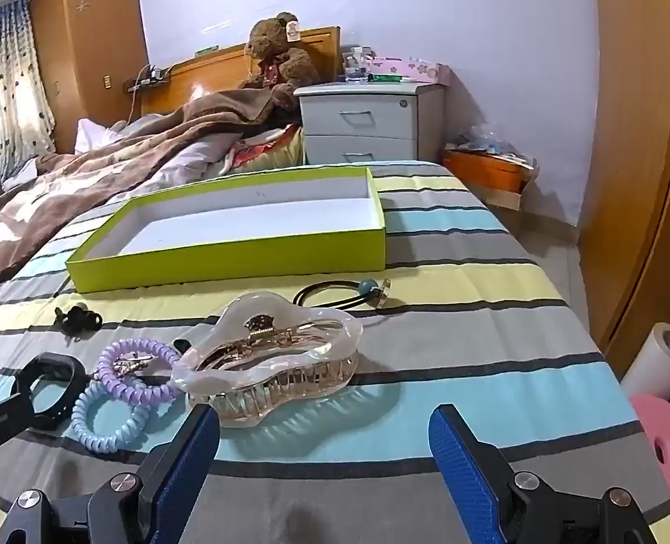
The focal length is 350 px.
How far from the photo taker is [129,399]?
0.483 ft

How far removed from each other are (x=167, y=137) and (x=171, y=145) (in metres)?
0.228

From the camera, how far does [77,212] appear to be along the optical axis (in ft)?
2.099

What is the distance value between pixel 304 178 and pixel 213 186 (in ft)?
0.335

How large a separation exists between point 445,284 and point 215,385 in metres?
0.166

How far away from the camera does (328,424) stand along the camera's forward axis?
0.152 metres

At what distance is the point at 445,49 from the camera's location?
1167mm

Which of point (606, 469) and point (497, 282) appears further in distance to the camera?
point (497, 282)

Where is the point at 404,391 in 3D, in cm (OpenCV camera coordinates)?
(3.5, 5.8, 16.5)

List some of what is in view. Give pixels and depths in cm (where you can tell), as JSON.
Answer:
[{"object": "white nightstand", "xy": [365, 124], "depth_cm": 103.0}, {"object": "wooden wardrobe", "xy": [658, 135]}, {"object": "teal bead", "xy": [367, 287], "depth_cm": 22.3}]

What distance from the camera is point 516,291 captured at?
8.84 inches

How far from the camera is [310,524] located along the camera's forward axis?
11.1cm

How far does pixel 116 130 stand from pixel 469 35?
75.99 inches

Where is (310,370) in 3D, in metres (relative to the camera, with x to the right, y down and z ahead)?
(-0.011, 0.043, 0.149)

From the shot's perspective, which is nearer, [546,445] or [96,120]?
[546,445]

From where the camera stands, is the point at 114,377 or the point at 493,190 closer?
the point at 114,377

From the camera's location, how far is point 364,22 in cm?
124.7

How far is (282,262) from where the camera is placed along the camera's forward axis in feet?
0.819
